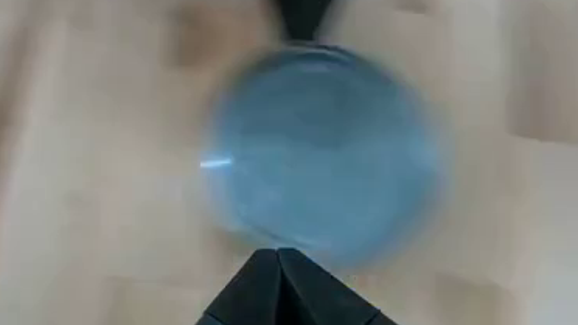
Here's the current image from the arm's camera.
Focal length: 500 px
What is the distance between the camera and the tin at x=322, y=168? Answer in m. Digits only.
0.213
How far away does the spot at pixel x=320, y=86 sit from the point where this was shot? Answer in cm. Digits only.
22.5
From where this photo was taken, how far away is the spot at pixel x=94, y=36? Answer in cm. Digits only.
20.9
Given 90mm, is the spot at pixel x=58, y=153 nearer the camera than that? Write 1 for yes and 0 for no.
0
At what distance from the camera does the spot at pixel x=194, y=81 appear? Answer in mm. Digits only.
213
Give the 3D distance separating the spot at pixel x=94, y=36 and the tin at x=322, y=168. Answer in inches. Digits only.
4.4
